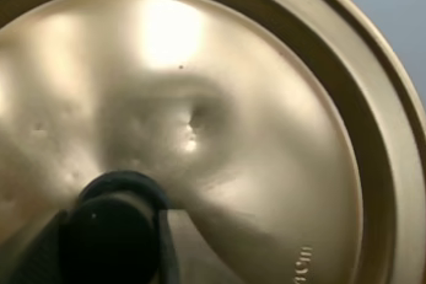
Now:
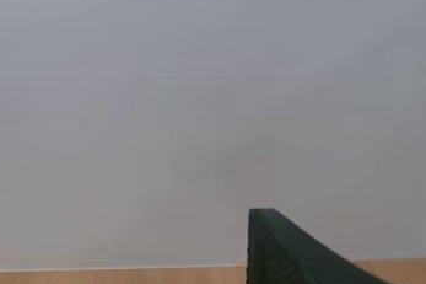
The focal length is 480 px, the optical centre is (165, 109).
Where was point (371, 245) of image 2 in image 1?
out of view
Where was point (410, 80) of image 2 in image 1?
out of view
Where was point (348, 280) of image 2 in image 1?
on the gripper
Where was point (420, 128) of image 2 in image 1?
out of view
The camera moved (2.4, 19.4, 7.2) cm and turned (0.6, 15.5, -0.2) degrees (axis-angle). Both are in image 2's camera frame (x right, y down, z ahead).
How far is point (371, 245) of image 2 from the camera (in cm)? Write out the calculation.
Same point in image 1: out of view, so can't triangulate
Depth ≈ 53.3 cm
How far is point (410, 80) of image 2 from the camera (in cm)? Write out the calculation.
Same point in image 1: out of view, so can't triangulate
Depth ≈ 47.1 cm
